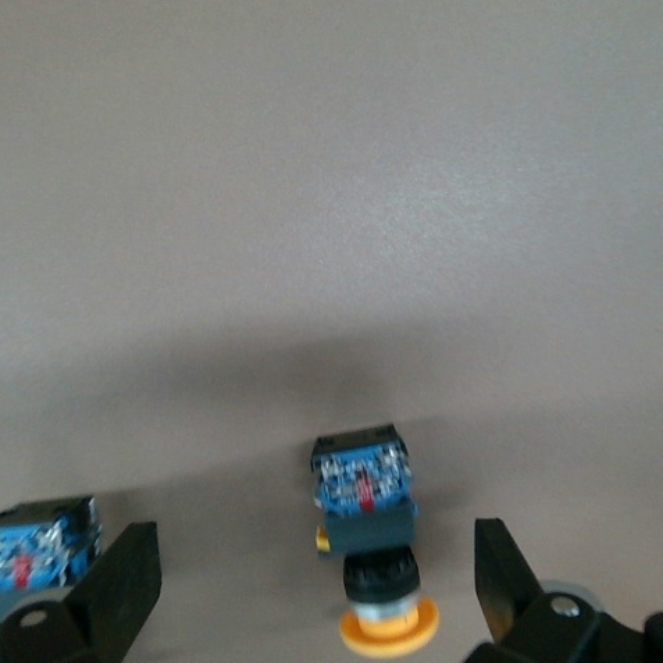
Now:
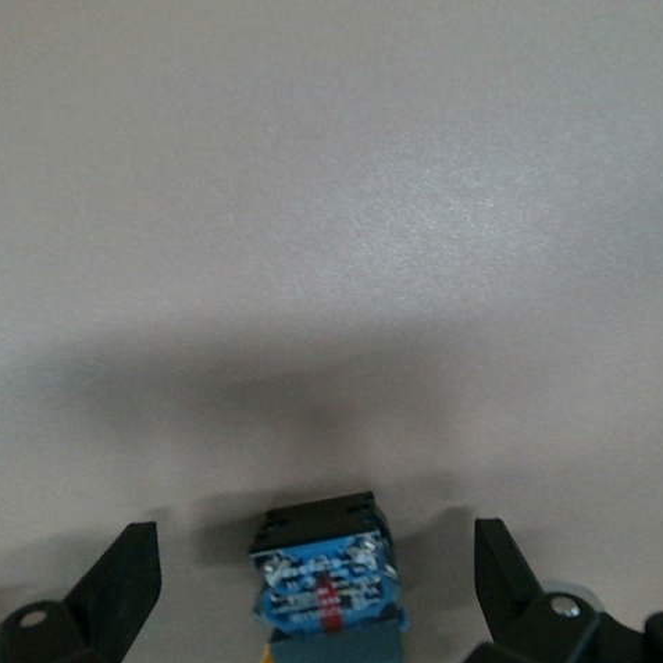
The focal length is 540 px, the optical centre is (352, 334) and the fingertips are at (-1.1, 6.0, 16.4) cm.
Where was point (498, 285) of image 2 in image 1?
[486, 276]
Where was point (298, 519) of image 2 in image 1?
[340, 440]
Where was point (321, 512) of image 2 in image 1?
[357, 435]
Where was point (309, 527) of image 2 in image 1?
[350, 443]
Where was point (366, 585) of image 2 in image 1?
[390, 480]
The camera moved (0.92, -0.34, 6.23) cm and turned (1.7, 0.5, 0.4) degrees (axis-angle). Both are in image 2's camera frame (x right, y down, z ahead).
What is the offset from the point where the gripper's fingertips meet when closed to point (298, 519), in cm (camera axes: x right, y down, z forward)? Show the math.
Match in image 1: (340, 440)
Lens distortion: small
With the camera's turn undone = (340, 440) rotated by (-1.7, -0.5, -0.4) degrees = (336, 457)
Disparity in y = 457 - 519 = -62 px
Pixels from centre = 457 - 334 = 123 px
Depth = (focal length · move down - pixels from centre · move ahead) / disparity = (540 · (-0.34) - 123 · 6.23) / (-62) = (-183.6 - 766.29) / (-62) = -949.89 / (-62) = 15.3 cm
Right of the camera = (x - centre x) · depth / focal length = (298 - 352) · 15.3 / 540 = -1.5 cm
Down from the camera = (y - centre y) · depth / focal length = (519 - 334) · 15.3 / 540 = 5.2 cm
Offset = (right, down, depth) - fingertips = (-1.5, 5.2, 15.3) - (-1.1, 6.0, 16.4) = (-0.4, -0.8, -1.1) cm
Would the fingertips close on that exact spot? yes
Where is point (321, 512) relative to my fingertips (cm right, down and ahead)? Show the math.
Match in image 1: (357, 435)
Lens distortion: small
With the camera's turn undone = (357, 435) rotated by (-1.7, -0.5, -0.4) degrees = (353, 452)
Disparity in y = 452 - 512 = -60 px
Pixels from centre = 452 - 334 = 118 px
Depth = (focal length · move down - pixels from centre · move ahead) / disparity = (540 · (-0.34) - 118 · 6.23) / (-60) = (-183.6 - 735.14) / (-60) = -918.74 / (-60) = 15.3 cm
Right of the camera = (x - centre x) · depth / focal length = (321 - 352) · 15.3 / 540 = -0.9 cm
Down from the camera = (y - centre y) · depth / focal length = (512 - 334) · 15.3 / 540 = 5.0 cm
Offset = (right, down, depth) - fingertips = (-0.9, 5.0, 15.3) - (-1.1, 6.0, 16.4) = (0.2, -1.0, -1.1) cm
Would the fingertips close on that exact spot? maybe
